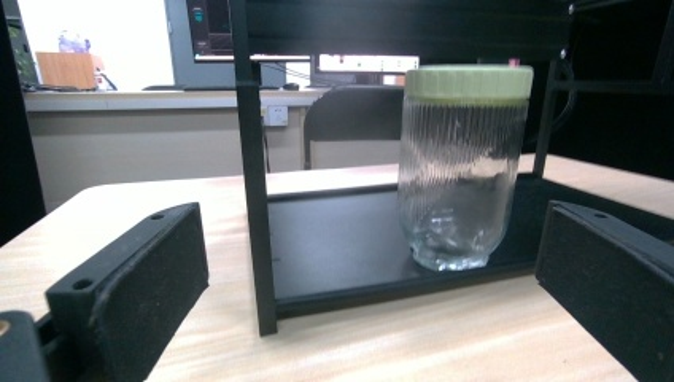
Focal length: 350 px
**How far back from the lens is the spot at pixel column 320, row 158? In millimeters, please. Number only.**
1656

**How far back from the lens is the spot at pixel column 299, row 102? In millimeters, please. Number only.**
1546

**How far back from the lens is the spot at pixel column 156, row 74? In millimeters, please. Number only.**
3257

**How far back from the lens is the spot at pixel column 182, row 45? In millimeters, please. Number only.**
3164

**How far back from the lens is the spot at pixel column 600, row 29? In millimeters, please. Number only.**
1306

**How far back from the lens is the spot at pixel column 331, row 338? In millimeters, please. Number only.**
195

